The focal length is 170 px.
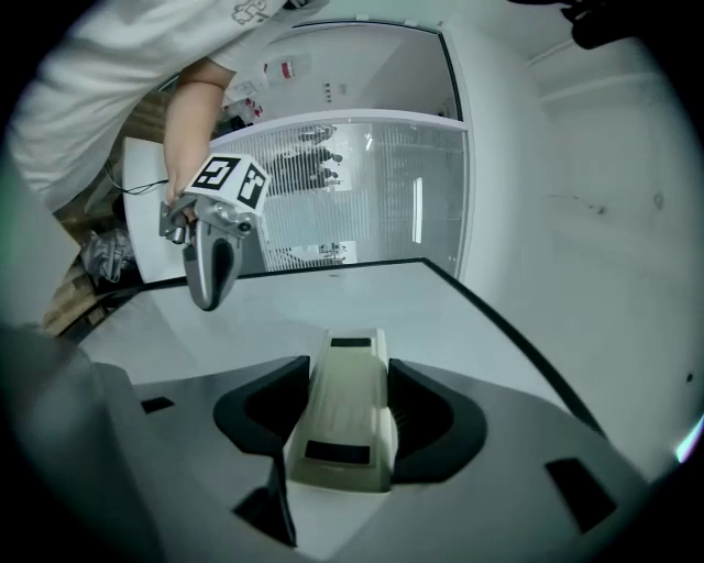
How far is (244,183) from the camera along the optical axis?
0.17m

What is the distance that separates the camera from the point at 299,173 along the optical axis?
0.84 m

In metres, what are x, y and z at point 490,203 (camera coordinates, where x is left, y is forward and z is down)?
(-0.988, 0.937, -0.562)

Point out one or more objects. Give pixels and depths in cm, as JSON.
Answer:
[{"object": "eraser", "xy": [347, 412], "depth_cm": 7.3}]

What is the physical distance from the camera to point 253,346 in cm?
16.4

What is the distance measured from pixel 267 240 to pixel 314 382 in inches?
42.26

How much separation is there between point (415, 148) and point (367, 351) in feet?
3.82

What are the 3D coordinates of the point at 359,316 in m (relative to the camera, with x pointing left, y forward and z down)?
(-0.008, 0.207, 0.044)

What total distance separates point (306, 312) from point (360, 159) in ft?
3.18

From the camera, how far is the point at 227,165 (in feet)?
0.48

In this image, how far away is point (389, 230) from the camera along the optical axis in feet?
3.32

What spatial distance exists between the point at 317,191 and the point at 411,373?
1.02 metres

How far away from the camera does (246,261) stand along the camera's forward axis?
1011 millimetres

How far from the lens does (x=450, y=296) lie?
9.01 inches

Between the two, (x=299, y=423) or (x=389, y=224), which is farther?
(x=389, y=224)

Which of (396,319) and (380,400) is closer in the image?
(380,400)

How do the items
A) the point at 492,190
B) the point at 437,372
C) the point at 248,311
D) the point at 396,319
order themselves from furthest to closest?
the point at 492,190, the point at 248,311, the point at 396,319, the point at 437,372

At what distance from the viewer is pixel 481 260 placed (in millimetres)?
1114
